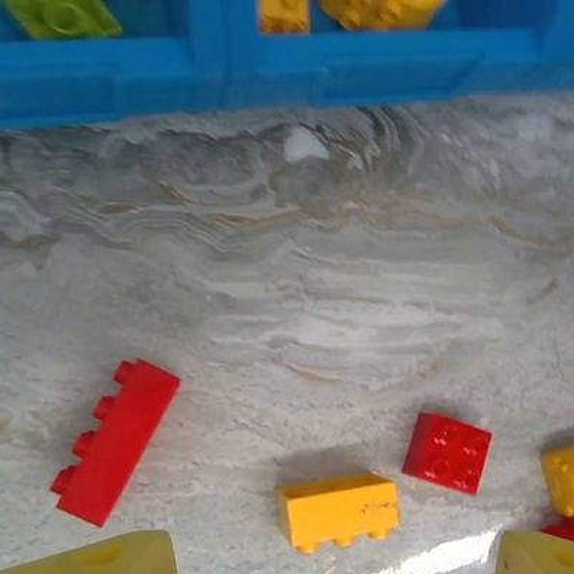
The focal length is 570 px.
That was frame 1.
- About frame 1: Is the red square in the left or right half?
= right
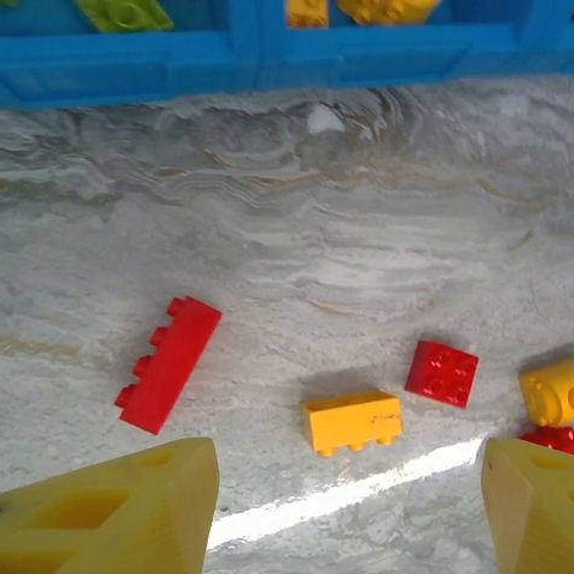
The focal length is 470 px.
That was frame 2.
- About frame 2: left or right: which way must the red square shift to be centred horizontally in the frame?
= left
